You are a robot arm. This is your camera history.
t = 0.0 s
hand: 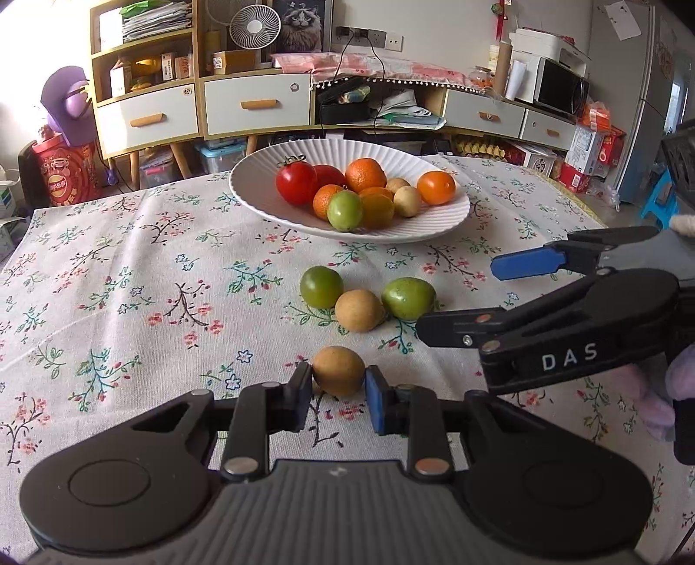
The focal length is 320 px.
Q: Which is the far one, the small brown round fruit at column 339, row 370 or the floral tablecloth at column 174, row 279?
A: The floral tablecloth.
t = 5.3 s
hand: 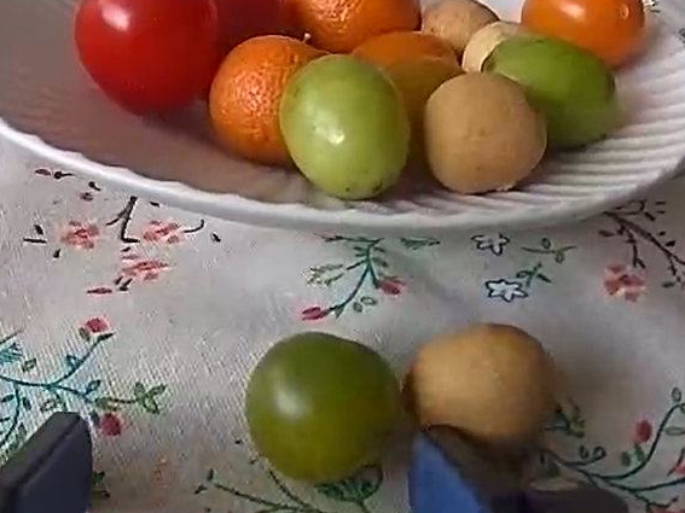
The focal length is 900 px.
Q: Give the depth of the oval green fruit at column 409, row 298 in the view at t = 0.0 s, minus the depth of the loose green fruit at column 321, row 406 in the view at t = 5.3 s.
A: 1.5 inches.
